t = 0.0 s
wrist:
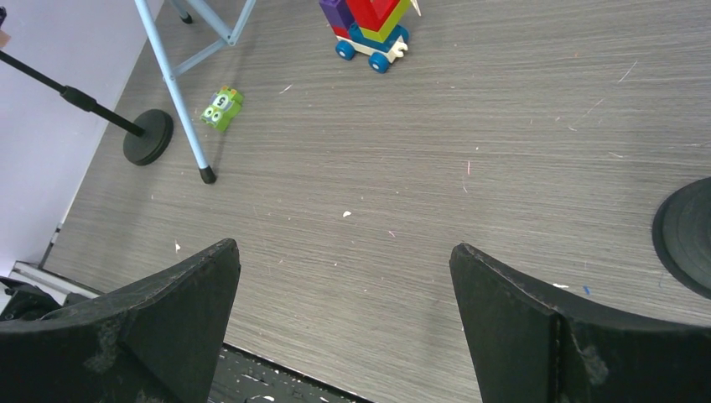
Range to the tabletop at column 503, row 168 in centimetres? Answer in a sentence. That's 39.2 centimeters.
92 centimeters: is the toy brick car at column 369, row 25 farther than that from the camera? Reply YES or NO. NO
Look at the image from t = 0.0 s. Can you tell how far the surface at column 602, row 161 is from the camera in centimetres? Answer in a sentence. The camera is 35.5 centimeters from the surface at column 602, row 161.
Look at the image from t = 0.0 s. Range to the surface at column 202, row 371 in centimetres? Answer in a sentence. The surface at column 202, row 371 sits about 11.4 centimeters away.
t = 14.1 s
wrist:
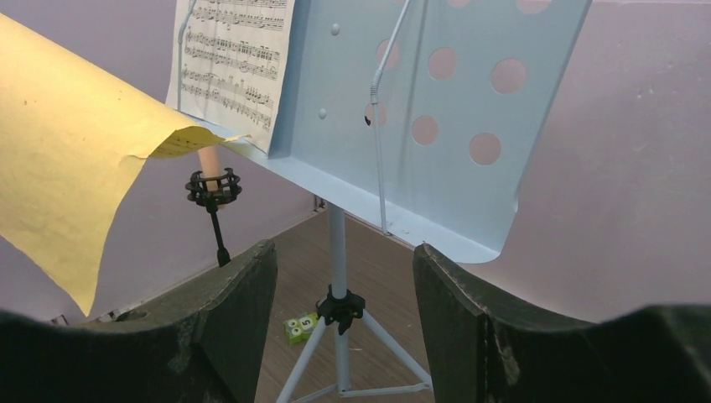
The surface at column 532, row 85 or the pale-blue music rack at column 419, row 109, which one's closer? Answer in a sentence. The surface at column 532, row 85 sits closer.
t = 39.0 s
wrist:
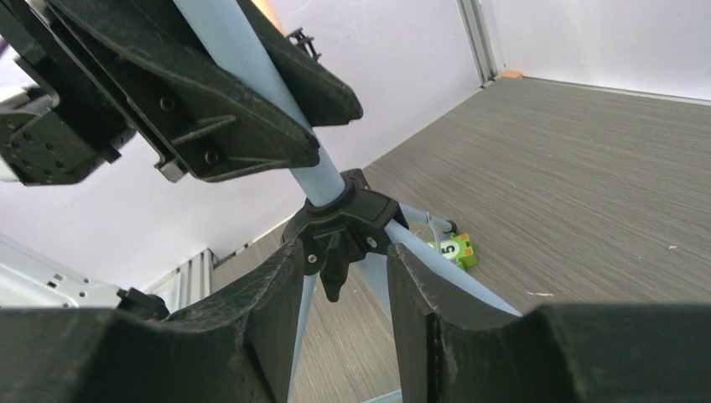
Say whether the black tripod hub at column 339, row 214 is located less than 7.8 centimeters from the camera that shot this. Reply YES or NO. NO
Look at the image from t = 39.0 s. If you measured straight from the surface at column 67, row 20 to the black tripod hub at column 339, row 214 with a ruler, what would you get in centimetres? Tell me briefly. Around 12.9 centimeters, point to point.
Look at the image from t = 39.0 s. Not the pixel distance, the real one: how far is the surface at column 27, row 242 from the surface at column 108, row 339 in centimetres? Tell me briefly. Close to 82.1 centimeters.
